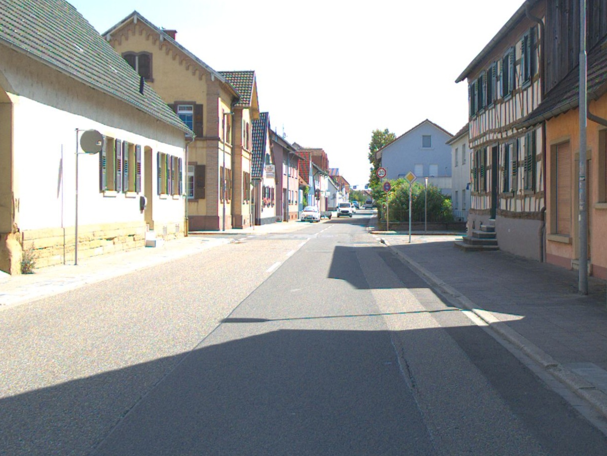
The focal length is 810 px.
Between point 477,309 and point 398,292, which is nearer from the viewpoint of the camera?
point 477,309

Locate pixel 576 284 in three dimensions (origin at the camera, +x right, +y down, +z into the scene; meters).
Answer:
(4.95, 0.97, 14.50)

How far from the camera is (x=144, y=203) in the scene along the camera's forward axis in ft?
93.4

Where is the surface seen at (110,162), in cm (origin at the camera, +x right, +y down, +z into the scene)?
(-584, -191, 2521)

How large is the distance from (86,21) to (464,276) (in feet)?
82.4

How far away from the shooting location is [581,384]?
22.6ft

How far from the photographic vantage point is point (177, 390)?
6.83 m

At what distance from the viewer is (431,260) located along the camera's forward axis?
73.9 feet

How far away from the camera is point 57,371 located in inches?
305

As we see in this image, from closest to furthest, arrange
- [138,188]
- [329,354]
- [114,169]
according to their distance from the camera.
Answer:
[329,354] → [114,169] → [138,188]

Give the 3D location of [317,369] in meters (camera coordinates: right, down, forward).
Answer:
(0.13, 1.26, 7.69)

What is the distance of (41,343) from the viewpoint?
30.3 ft

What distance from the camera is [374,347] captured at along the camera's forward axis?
8862 millimetres

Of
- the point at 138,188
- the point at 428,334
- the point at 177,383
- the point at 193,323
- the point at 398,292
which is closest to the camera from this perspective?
the point at 177,383

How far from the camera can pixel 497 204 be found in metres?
27.4

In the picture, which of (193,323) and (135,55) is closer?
(193,323)

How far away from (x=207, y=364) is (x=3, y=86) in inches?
437

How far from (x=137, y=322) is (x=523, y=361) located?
5.15 meters

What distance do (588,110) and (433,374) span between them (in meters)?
8.00

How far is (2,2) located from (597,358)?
666 inches

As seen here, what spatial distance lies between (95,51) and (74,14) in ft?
19.6

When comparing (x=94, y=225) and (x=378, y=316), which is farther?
(x=94, y=225)

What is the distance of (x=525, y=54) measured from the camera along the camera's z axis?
21660 mm
